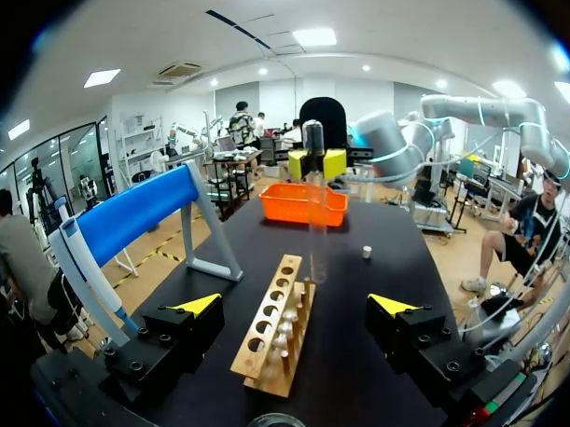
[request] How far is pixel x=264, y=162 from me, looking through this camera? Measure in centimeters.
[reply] About 490.5 centimeters.
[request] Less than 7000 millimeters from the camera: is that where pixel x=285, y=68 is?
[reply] Yes.
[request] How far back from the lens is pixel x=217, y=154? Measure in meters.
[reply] About 2.007 meters.
